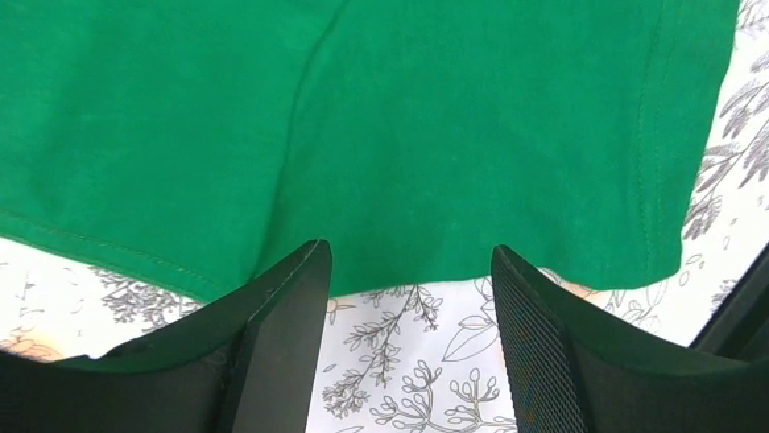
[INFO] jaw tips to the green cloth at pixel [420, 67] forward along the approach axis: 5.9 cm
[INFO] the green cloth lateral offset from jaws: 0.4 cm to the right
